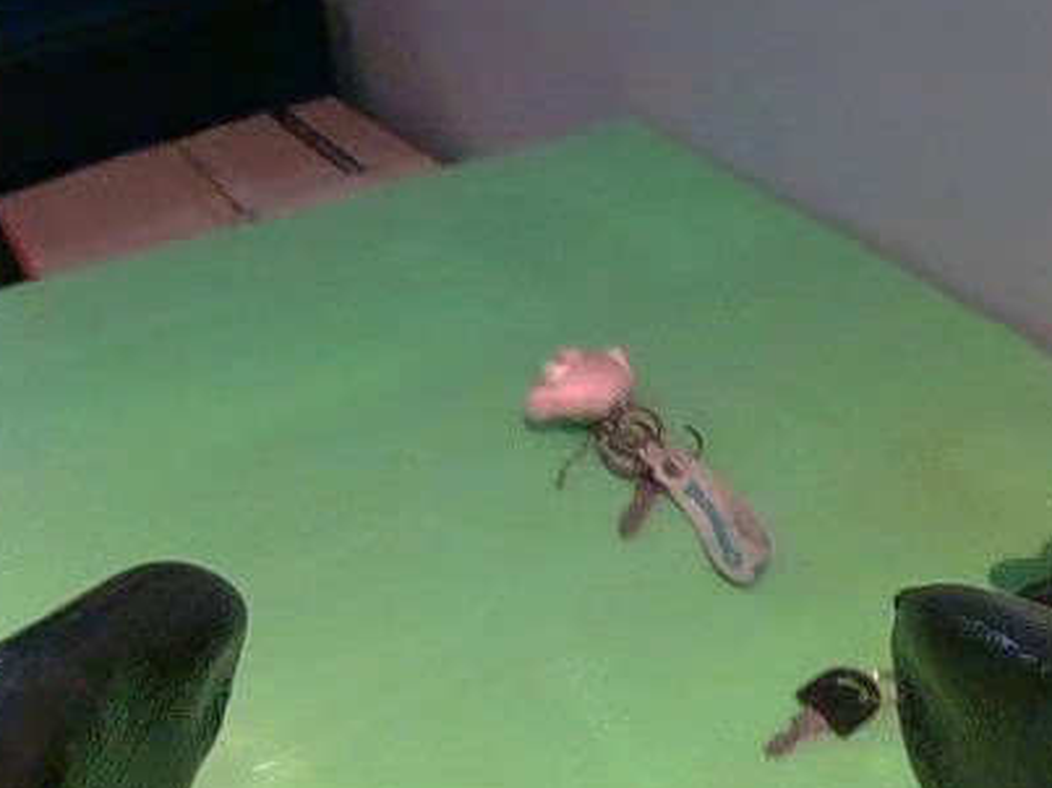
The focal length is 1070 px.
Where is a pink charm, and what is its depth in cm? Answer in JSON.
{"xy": [578, 382], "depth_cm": 41.4}
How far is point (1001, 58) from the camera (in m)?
0.410
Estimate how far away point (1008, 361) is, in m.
0.435
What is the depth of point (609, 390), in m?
0.412
